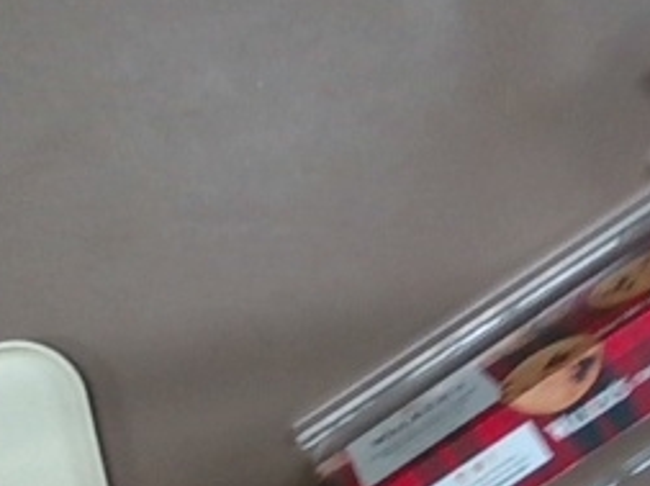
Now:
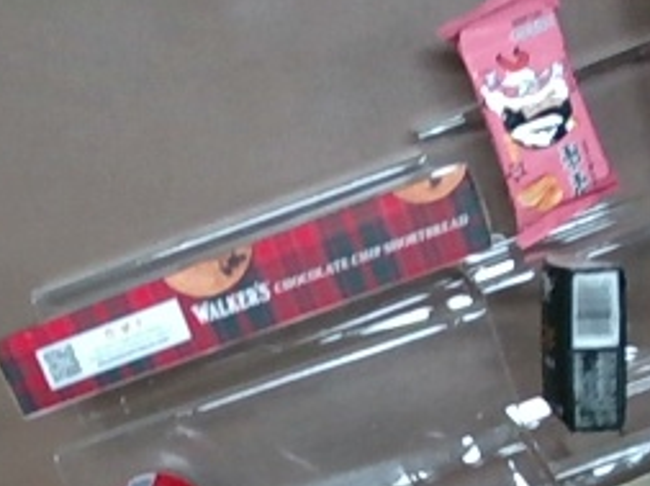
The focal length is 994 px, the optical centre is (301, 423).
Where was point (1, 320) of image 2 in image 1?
[256, 472]
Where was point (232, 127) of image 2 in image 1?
[462, 205]
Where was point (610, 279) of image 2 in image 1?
out of view
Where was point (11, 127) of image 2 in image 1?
[221, 265]
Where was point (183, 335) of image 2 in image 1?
[543, 458]
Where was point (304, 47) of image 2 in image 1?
[522, 101]
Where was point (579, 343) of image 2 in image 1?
out of view
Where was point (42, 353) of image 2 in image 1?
out of view
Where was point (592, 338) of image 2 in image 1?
out of view
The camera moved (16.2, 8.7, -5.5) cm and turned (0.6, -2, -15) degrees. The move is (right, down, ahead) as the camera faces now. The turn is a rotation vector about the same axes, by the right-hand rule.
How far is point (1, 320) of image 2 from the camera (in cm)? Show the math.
In image 1: (256, 472)
Lens distortion: small
Corrected for the turn = (256, 472) rotated by (-0.6, 2, 15) degrees = (278, 473)
Parallax in x = 278 - 1 = 277 px
Pixels from centre = 278 - 301 = -23 px
Depth = (focal length * move right - pixels from centre * move ahead) / parallax = (994 * 16.2 - (-23) * (-5.5)) / 277 = (16102.8 - 126.5) / 277 = 15976.3 / 277 = 57.7 cm
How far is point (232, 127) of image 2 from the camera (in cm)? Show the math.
In image 1: (462, 205)
Lens distortion: small
Corrected for the turn = (462, 205) rotated by (-0.6, 2, 15) degrees = (547, 268)
Parallax in x = 547 - 232 = 315 px
Pixels from centre = 547 - 301 = 246 px
Depth = (focal length * move right - pixels from centre * move ahead) / parallax = (994 * 16.2 - 246 * (-5.5)) / 315 = (16102.8 - (-1353)) / 315 = 17455.8 / 315 = 55.4 cm
